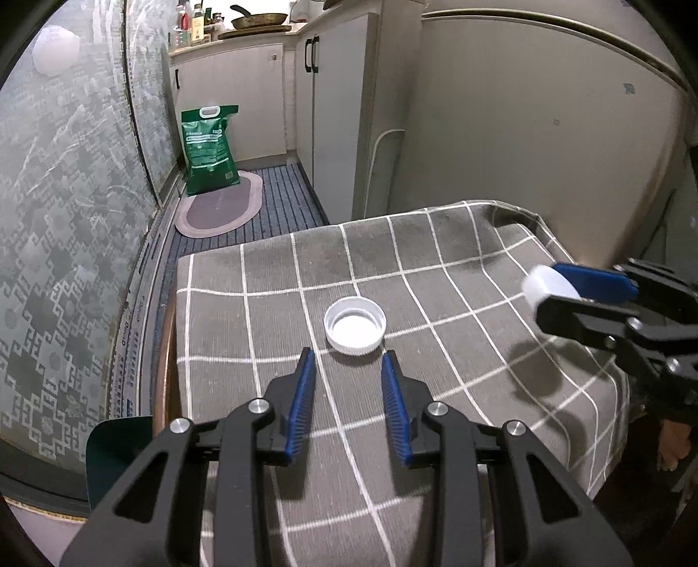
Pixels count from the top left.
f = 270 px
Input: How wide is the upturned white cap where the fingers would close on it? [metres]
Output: About 0.033 m across.
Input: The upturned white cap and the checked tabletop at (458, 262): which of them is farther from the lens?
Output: Probably the checked tabletop.
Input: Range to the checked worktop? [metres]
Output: 0.175 m, roughly.
